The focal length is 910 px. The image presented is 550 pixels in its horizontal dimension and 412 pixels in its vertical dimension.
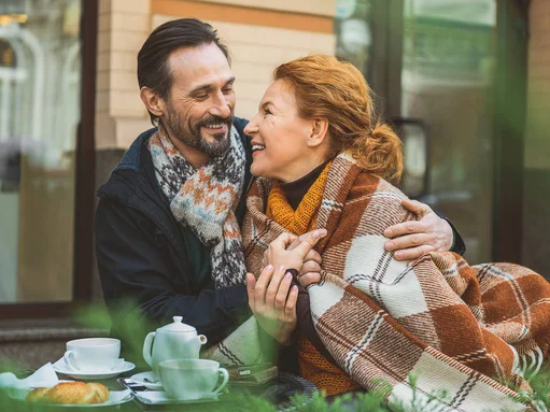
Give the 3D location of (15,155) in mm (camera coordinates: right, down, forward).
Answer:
(-1607, -313, 5654)

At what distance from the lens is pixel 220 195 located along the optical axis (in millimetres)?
2691

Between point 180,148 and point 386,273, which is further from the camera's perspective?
point 180,148

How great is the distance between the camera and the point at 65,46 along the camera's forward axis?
5.76m

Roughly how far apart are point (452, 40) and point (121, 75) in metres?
2.94

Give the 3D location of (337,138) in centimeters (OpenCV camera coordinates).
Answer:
(18, -19, 260)

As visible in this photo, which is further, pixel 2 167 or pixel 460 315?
pixel 2 167

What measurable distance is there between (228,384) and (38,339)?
4333 millimetres

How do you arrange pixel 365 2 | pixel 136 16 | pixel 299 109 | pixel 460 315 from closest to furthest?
1. pixel 460 315
2. pixel 299 109
3. pixel 136 16
4. pixel 365 2

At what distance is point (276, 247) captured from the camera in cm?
233

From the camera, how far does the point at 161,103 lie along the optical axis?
2.85 meters

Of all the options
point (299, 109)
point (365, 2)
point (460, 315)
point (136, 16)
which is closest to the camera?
point (460, 315)

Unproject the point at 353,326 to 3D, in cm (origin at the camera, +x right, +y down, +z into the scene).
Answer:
(19, 29, 221)

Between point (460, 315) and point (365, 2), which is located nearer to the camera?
point (460, 315)

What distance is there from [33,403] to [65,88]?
5319 mm

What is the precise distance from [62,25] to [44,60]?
253mm

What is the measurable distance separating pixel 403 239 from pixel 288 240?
30cm

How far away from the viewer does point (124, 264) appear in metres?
2.53

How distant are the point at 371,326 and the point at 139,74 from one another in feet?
4.12

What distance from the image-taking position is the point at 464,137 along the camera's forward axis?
7.28 meters

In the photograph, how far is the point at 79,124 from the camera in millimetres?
5729

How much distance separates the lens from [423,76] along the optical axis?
7039 millimetres

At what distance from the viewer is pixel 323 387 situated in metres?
2.30
